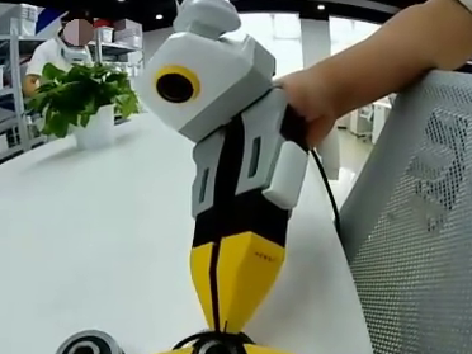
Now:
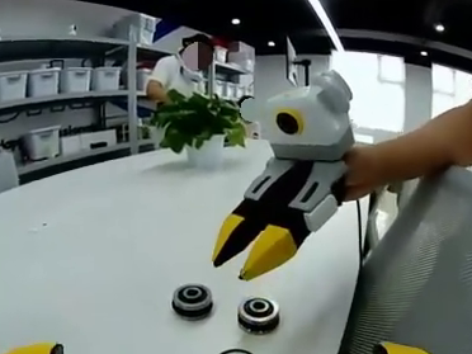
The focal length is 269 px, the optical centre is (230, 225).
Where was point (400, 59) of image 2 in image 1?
[295, 14]
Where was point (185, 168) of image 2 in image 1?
[76, 152]
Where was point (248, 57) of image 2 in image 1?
[135, 34]
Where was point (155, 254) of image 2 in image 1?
[30, 279]
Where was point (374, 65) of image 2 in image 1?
[268, 24]
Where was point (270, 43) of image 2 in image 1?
[158, 16]
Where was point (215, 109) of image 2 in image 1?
[99, 77]
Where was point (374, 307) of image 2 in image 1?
[392, 286]
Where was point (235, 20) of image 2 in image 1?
out of view
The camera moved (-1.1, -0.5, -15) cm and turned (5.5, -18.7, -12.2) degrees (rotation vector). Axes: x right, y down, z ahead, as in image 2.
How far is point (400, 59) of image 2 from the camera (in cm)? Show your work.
Match in image 1: (295, 14)
Lens distortion: too large to triangulate
Depth: about 368.7 cm
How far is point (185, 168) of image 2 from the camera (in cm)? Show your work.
Match in image 1: (76, 152)
Lens distortion: too large to triangulate
Depth: about 101.5 cm
